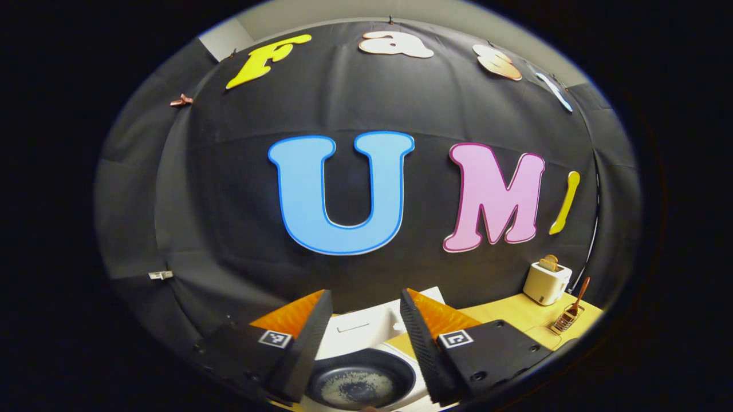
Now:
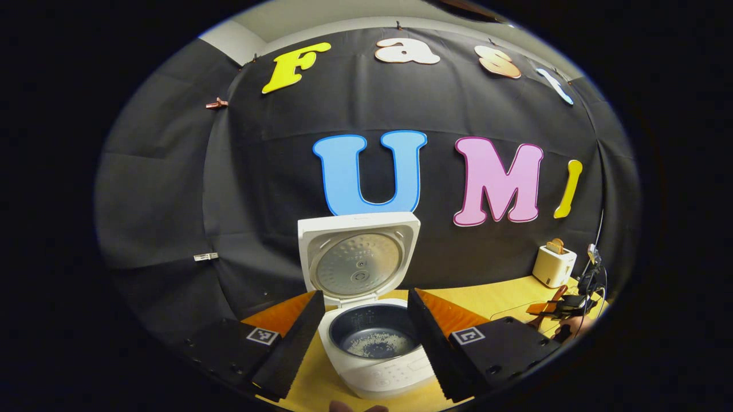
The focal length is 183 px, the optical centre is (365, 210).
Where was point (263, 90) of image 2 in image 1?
[228, 85]
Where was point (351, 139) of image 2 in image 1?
[316, 142]
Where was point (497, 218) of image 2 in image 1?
[493, 241]
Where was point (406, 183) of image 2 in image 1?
[386, 200]
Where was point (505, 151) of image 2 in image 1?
[506, 162]
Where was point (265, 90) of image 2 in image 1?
[229, 85]
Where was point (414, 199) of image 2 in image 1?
[395, 220]
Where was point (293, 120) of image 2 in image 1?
[251, 118]
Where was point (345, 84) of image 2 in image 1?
[317, 76]
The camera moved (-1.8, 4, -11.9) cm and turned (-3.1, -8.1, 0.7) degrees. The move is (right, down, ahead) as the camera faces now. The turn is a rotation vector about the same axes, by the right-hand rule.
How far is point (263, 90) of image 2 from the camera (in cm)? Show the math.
Match in image 1: (228, 85)
Lens distortion: too large to triangulate
Depth ~ 49.5 cm
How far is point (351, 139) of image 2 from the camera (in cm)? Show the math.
Match in image 1: (316, 142)
Lens distortion: too large to triangulate
Depth ~ 49.8 cm
